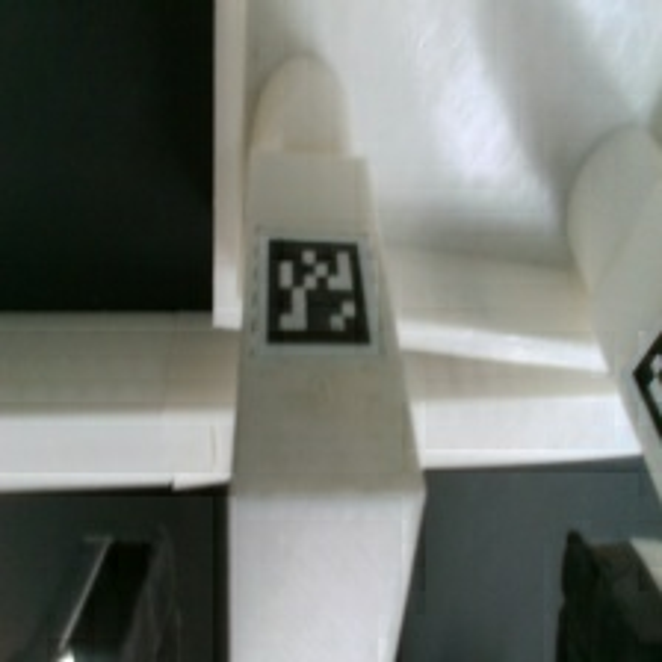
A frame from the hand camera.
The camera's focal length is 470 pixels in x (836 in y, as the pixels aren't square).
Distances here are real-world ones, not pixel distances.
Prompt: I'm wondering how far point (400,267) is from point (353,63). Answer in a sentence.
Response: The direct distance between point (353,63) and point (400,267) works out to 43 millimeters.

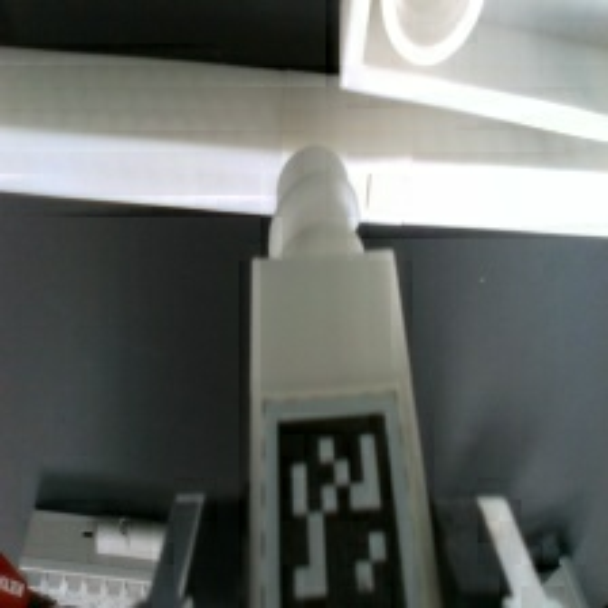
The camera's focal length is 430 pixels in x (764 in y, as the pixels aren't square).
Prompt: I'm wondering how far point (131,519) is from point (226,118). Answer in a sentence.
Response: The direct distance between point (226,118) and point (131,519) works out to 334 millimeters.

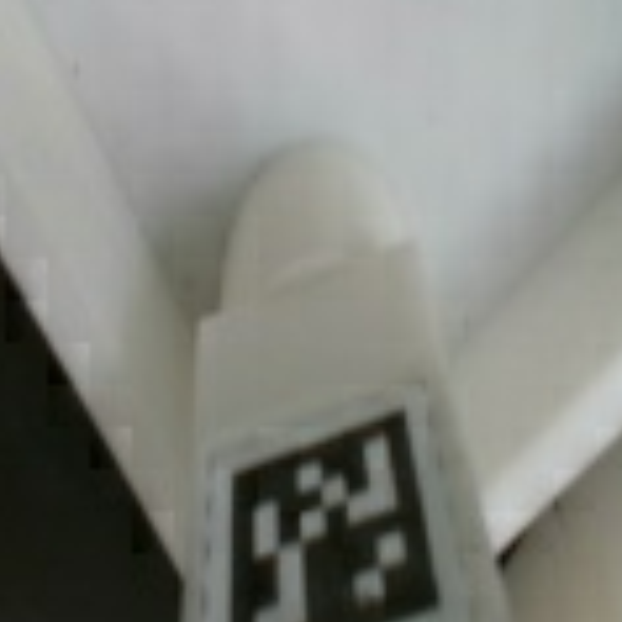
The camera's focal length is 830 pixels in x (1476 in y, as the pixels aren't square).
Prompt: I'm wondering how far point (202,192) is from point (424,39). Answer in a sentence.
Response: The direct distance between point (424,39) and point (202,192) works out to 38 millimeters.

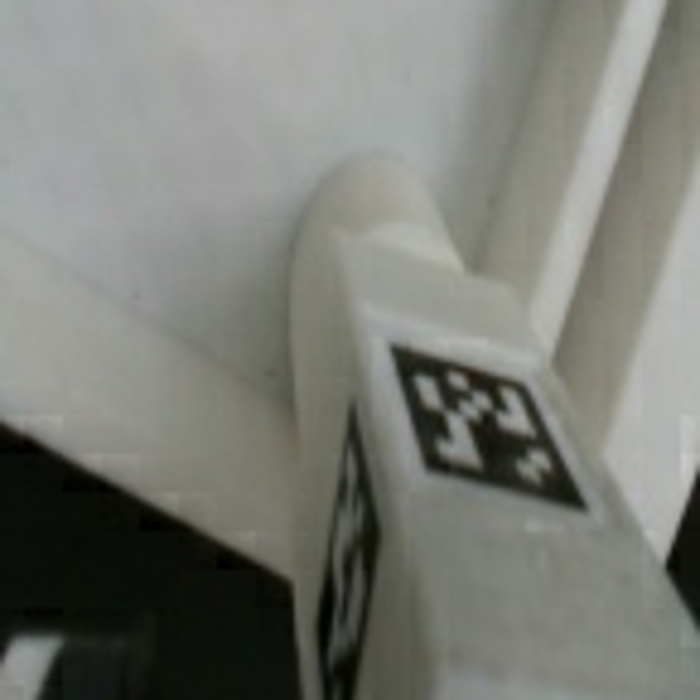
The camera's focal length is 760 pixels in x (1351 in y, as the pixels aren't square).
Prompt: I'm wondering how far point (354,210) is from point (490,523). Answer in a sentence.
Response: The direct distance between point (490,523) and point (354,210) works out to 69 millimeters.

